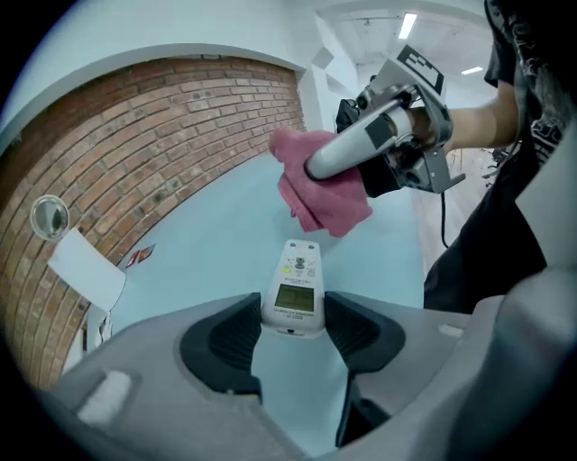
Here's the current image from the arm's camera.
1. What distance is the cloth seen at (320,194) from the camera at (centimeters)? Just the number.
11.8
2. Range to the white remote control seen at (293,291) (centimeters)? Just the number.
9.6
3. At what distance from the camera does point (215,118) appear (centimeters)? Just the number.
54.5
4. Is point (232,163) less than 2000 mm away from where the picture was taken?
yes
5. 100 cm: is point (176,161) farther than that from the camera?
no
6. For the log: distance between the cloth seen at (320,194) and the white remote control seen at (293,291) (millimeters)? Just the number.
84
